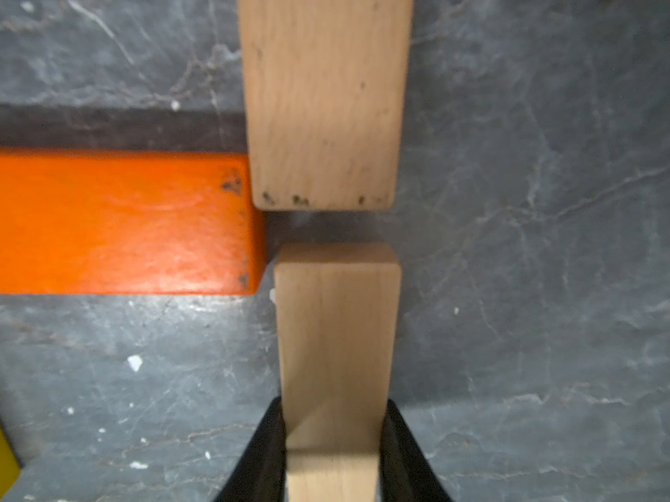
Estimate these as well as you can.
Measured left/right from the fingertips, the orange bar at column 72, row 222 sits 2 in to the left.
